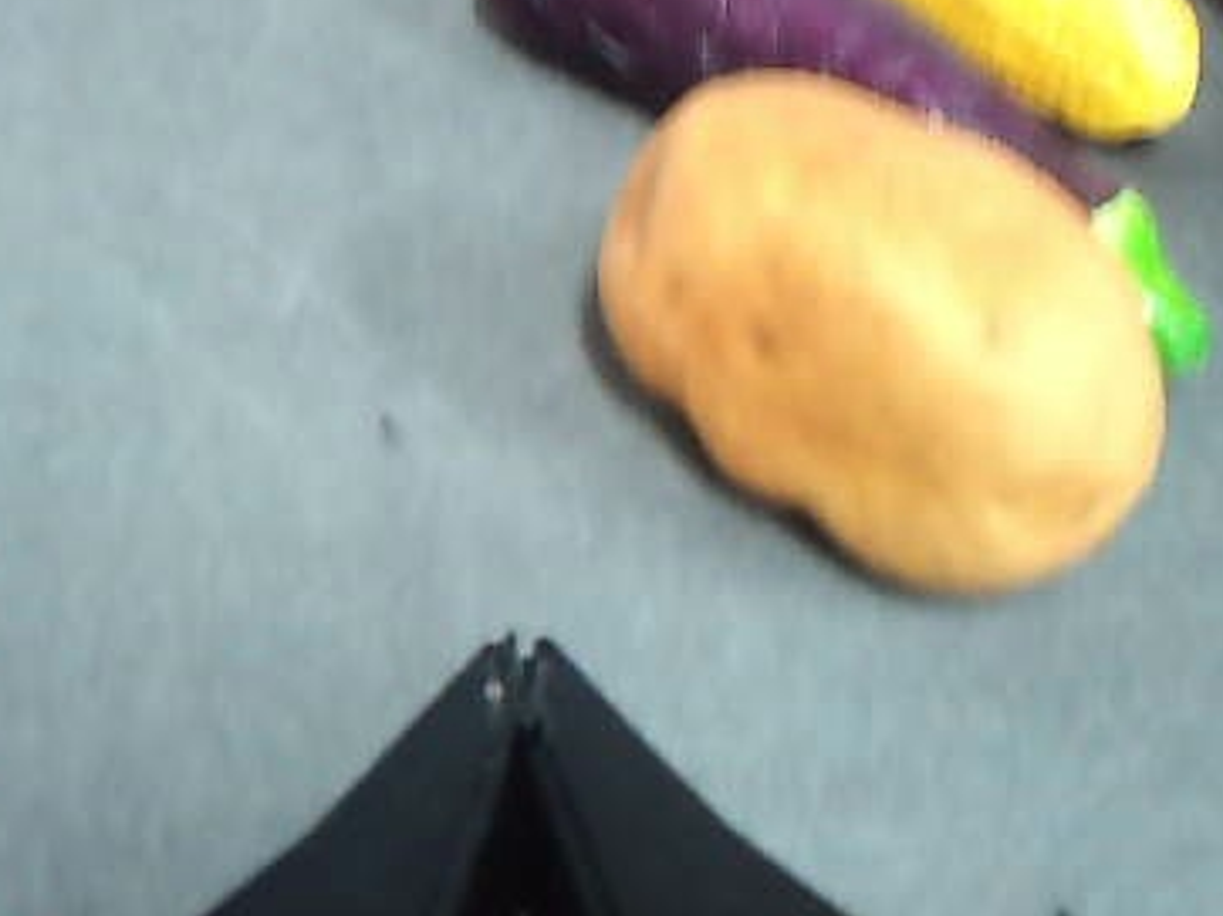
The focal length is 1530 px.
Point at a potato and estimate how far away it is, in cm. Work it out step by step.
Location: (886, 332)
Opposite edges: (633, 168), (1144, 486)
Size in pixels = sqrt((1144 - 633)^2 + (486 - 168)^2) = 602 px
Real size ≈ 9.0 cm
Depth = focal length * real size / size in pixels = 1530 * 9.0 / 602 = 22.9 cm
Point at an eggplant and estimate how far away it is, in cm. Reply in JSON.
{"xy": [711, 1], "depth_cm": 30.1}
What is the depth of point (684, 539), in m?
0.24
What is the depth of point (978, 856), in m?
0.21
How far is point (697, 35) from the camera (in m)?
0.30
